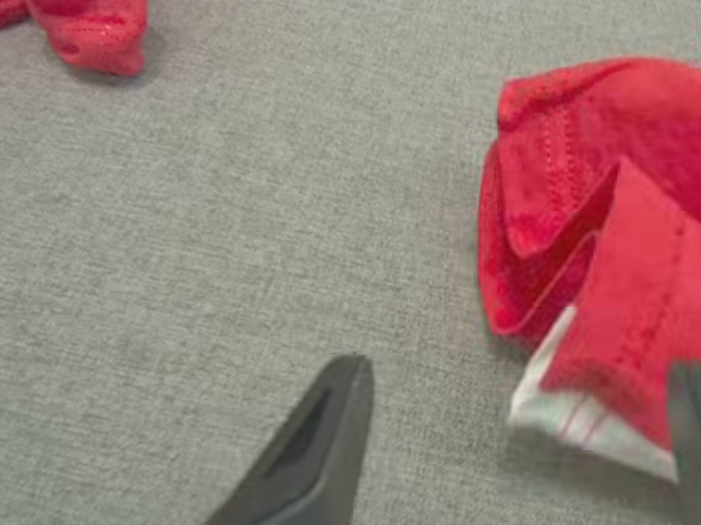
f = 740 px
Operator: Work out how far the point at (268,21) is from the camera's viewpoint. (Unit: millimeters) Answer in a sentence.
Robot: The camera is separated from the point at (268,21) by 267mm.
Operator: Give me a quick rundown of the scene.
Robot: A wrist or gripper camera is looking down at a grey, fabric-textured surface. A bunched red cloth with a white part lies on the right, and a bit of red cloth shows in the top left corner. Dark gripper fingers poke in at the bottom and the lower right edge.
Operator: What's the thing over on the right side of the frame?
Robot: It's a crumpled piece of red fabric with stitched edges and a white part at the bottom.
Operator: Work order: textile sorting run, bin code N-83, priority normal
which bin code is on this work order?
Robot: N-83
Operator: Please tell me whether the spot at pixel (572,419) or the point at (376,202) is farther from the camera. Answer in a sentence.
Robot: Looking at the spot at pixel (572,419) and the point at (376,202), the one further back is the point at (376,202).
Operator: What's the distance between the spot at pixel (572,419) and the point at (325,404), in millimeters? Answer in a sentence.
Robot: The actual distance between the spot at pixel (572,419) and the point at (325,404) is close to 76mm.
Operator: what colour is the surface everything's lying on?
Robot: Grey
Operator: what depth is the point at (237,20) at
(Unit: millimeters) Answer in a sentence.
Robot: In camera coordinates, the point at (237,20) has a depth of 266mm.
